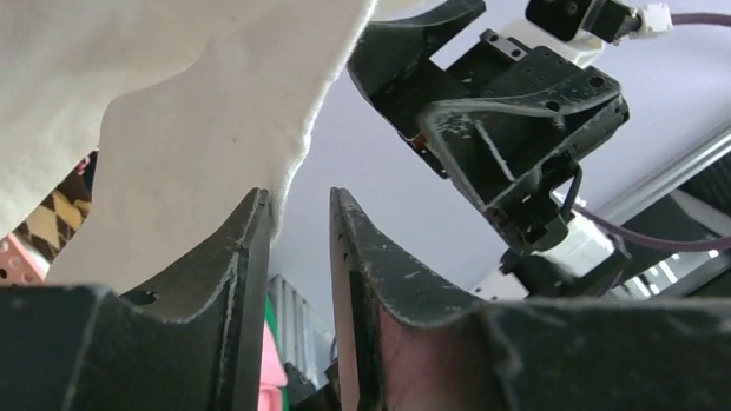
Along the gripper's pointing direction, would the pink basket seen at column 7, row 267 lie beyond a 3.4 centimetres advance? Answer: Yes
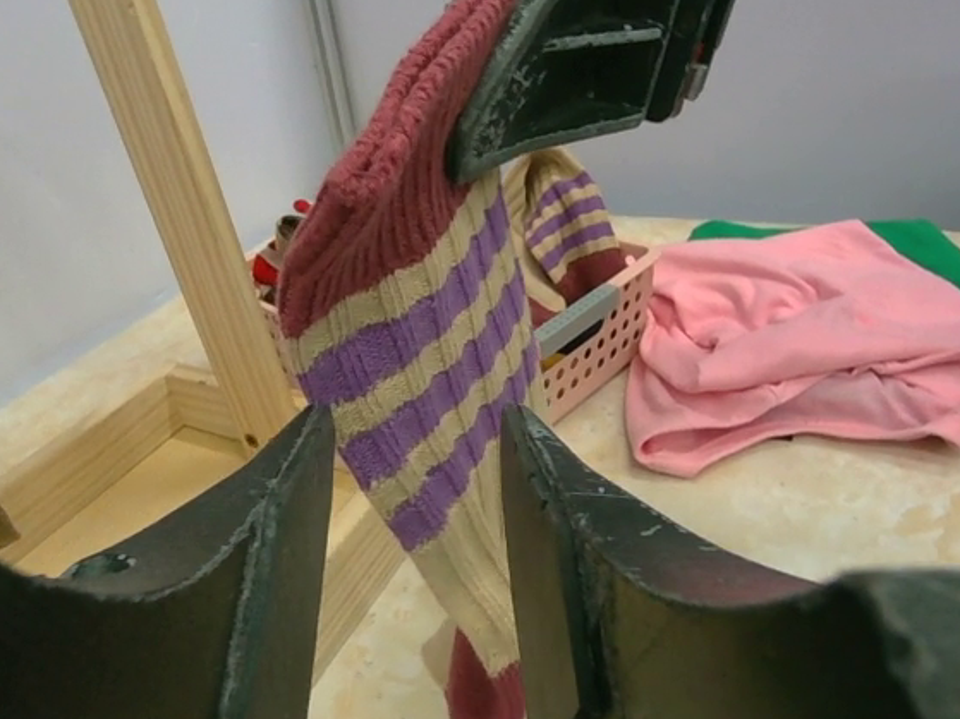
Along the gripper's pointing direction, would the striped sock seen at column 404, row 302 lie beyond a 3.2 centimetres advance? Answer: No
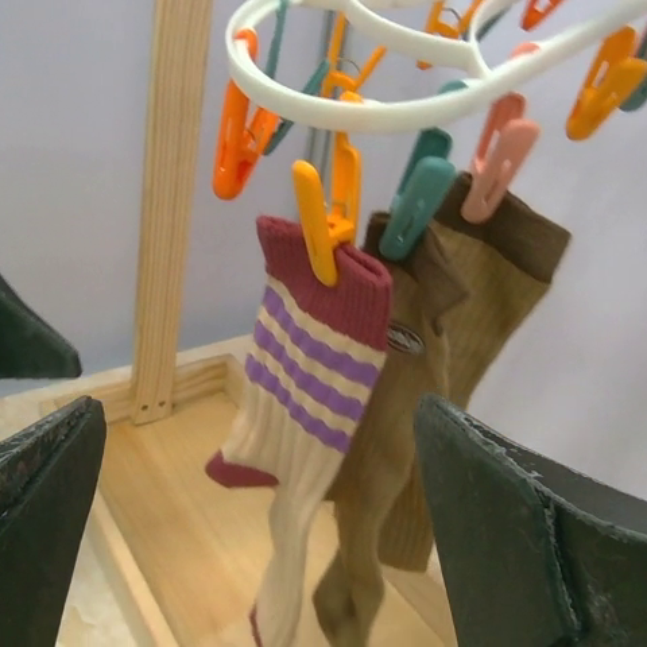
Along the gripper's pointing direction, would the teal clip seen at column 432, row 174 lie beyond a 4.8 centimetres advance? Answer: Yes
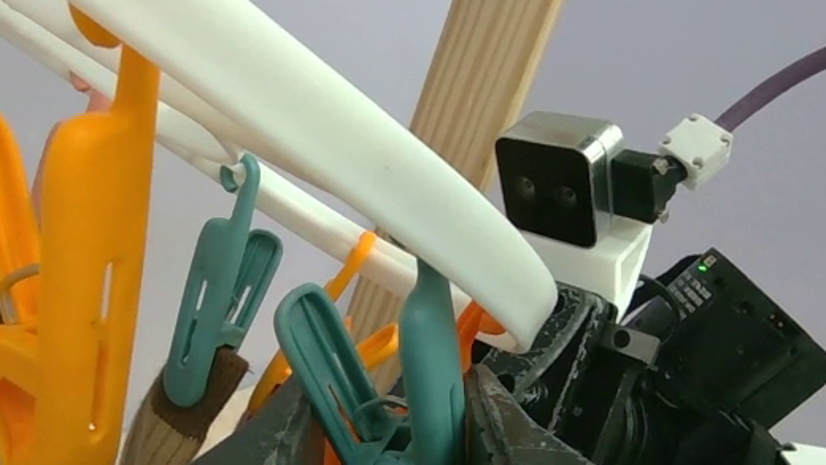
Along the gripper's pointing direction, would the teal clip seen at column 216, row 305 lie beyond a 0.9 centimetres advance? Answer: Yes
